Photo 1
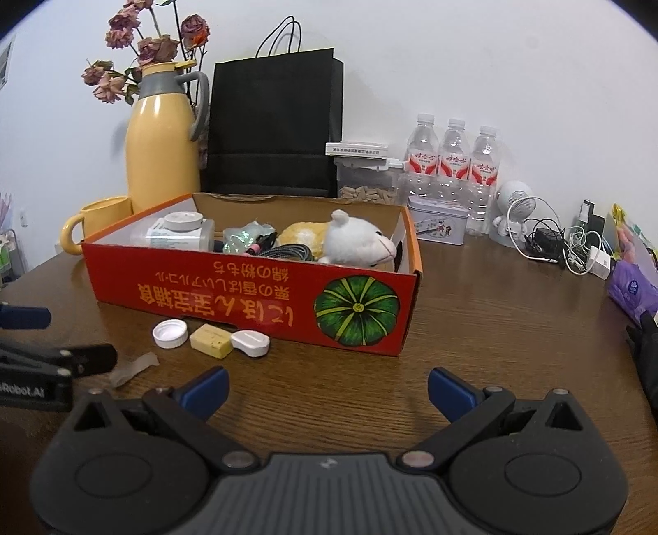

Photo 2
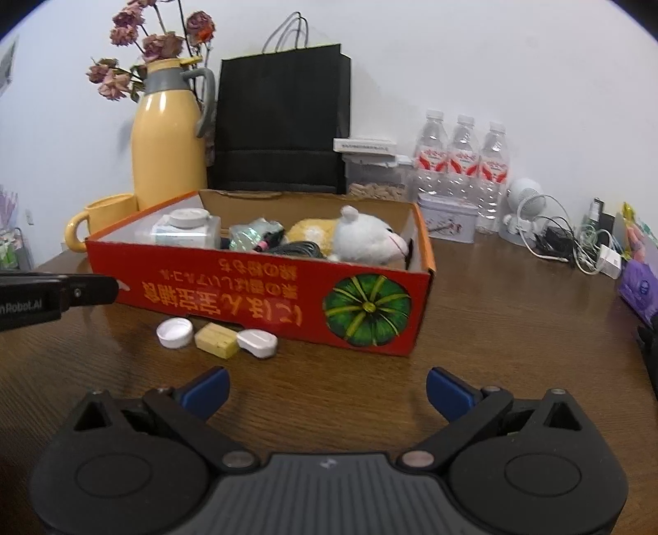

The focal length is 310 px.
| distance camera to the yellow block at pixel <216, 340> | 8 inches |
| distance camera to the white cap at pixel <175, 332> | 9 inches |
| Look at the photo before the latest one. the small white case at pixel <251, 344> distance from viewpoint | 8 inches |
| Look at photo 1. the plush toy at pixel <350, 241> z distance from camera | 10 inches |
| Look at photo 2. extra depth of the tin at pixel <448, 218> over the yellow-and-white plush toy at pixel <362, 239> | 9 inches |
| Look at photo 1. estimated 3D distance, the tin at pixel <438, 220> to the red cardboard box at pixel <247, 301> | 15 inches |
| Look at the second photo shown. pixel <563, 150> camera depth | 18 inches |
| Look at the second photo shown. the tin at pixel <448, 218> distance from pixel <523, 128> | 12 inches |
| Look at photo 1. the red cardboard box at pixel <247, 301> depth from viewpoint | 9 inches |
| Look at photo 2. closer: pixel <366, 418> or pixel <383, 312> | Pixel <366, 418> |
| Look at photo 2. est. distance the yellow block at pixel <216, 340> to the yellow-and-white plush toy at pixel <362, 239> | 5 inches |
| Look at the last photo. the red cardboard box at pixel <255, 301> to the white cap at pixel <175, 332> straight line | 3 inches |
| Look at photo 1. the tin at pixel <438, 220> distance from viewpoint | 19 inches |
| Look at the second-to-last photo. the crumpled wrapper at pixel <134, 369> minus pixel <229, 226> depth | -10 inches |
